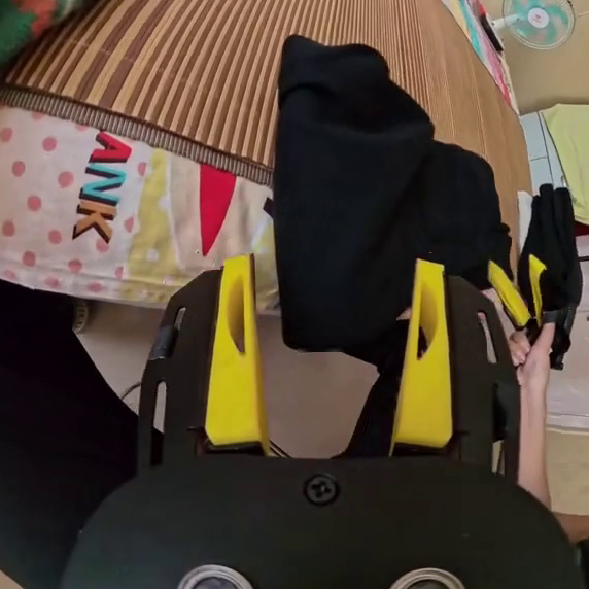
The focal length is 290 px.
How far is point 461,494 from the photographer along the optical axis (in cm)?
4.5

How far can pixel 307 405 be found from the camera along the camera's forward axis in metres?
1.07

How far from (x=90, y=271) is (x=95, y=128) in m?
0.08

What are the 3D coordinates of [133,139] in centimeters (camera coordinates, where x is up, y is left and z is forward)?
(8.8, 9.9, 14.4)

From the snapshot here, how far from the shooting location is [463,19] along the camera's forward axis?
62.7 cm

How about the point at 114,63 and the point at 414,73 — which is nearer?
the point at 114,63

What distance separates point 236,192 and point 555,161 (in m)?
2.43

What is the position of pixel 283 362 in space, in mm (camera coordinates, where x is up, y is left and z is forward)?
(-237, 40, 999)

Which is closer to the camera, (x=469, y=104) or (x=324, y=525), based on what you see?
(x=324, y=525)

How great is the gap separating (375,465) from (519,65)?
2.46 m

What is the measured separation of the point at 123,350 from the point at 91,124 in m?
0.71

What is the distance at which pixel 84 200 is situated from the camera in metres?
0.14

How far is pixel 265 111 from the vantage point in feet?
0.65

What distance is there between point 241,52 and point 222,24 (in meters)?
0.03

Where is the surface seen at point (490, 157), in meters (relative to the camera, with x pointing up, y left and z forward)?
(0.349, -0.502, 0.582)

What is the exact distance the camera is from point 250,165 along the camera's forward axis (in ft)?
0.63

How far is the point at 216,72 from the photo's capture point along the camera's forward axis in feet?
0.56

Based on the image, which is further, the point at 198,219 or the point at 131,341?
the point at 131,341

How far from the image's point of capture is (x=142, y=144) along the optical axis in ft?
0.49

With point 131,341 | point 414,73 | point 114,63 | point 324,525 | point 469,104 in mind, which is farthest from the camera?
point 131,341

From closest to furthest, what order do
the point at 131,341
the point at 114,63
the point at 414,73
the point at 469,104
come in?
the point at 114,63 < the point at 414,73 < the point at 469,104 < the point at 131,341

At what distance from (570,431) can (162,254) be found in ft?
6.84

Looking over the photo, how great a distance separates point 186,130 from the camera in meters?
0.16
